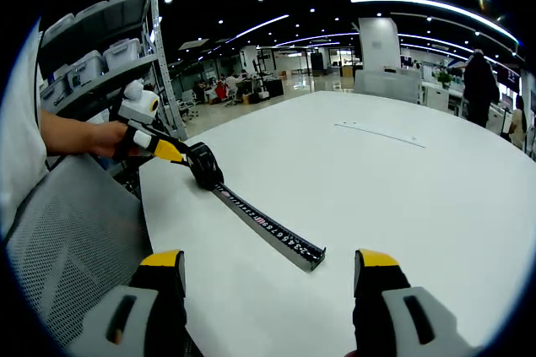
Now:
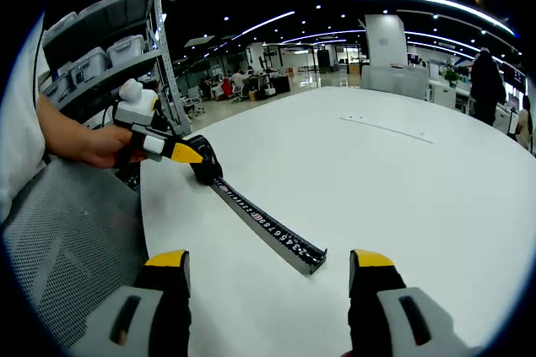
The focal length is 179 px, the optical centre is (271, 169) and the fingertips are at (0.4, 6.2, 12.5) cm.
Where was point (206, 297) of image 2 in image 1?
[205, 298]
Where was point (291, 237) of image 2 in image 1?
[292, 238]
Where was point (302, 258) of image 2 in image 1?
[303, 256]
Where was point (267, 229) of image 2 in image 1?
[270, 231]
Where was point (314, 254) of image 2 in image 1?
[314, 252]
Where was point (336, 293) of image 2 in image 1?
[335, 291]
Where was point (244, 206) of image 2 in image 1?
[247, 210]
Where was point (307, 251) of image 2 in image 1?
[308, 249]
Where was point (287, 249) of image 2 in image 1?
[289, 249]
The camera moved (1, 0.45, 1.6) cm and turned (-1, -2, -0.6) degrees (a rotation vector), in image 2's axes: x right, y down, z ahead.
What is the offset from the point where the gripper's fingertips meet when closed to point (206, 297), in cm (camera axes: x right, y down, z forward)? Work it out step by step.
In image 1: (205, 298)
Lens distortion: too large to triangulate
Depth by eye ≈ 14.6 cm
Right of the camera ≈ -6.9 cm
Down from the camera ≈ 13.7 cm
From the fingertips = (right, down, depth) - fingertips = (-6.9, 13.7, 14.6) - (0.4, 6.2, 12.5) = (-7.3, 7.5, 2.1) cm
Between the fingers? no
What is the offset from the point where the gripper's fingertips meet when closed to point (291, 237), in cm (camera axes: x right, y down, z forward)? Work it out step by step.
In image 1: (292, 238)
Lens distortion: small
Without the rotation = (292, 238) rotated by (1, 2, 0.6) degrees = (297, 235)
Parallax in x = 297 - 291 = 6 px, too small to triangulate
Depth by eye ≈ 18.7 cm
Right of the camera ≈ 2.3 cm
Down from the camera ≈ 7.6 cm
From the fingertips = (right, down, depth) - fingertips = (2.3, 7.6, 18.7) - (0.4, 6.2, 12.5) = (1.9, 1.4, 6.2) cm
Between the fingers? no
